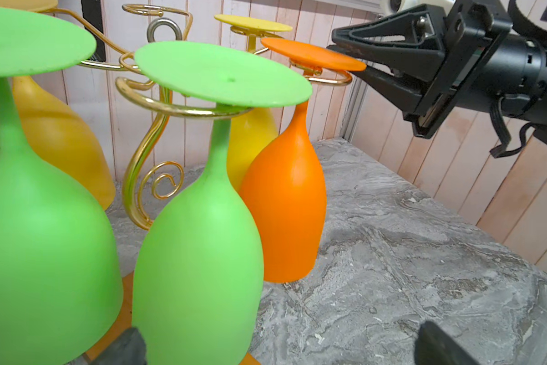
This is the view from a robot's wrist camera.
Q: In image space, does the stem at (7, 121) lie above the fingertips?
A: yes
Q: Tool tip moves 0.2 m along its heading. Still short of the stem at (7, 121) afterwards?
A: no
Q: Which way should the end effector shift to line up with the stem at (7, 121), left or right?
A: left
